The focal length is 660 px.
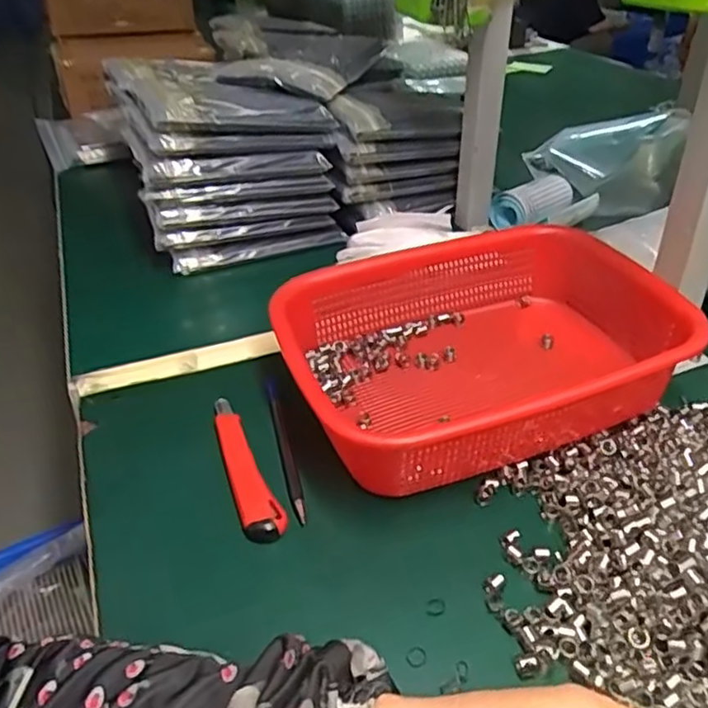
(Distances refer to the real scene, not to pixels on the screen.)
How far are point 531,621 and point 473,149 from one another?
525 mm

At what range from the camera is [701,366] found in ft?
1.812

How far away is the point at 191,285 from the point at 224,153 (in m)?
0.144

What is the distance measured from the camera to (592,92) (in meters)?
1.591

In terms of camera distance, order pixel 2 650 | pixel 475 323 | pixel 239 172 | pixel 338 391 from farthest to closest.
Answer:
pixel 239 172
pixel 475 323
pixel 338 391
pixel 2 650

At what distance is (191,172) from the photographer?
668 mm

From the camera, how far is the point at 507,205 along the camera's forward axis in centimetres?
77.2

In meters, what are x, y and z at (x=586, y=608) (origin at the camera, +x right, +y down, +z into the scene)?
(0.125, 0.135, 0.358)

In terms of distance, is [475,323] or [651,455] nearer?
[651,455]

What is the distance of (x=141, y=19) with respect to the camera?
1.399 metres

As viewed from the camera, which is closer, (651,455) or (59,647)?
(59,647)

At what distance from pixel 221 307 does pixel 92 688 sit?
50.0 centimetres

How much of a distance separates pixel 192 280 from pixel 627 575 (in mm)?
513

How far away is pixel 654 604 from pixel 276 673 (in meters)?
0.204

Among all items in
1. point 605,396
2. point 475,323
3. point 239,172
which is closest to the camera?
point 605,396

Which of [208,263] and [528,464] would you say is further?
[208,263]

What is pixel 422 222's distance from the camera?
736 millimetres

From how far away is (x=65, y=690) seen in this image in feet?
0.912

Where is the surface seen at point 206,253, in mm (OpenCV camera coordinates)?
(-156, -108, 707)

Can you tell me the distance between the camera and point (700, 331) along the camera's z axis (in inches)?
17.45

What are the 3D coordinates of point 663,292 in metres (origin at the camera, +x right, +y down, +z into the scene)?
(0.236, -0.047, 0.490)

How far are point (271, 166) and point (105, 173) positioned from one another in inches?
17.36

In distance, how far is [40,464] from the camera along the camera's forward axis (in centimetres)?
214.5
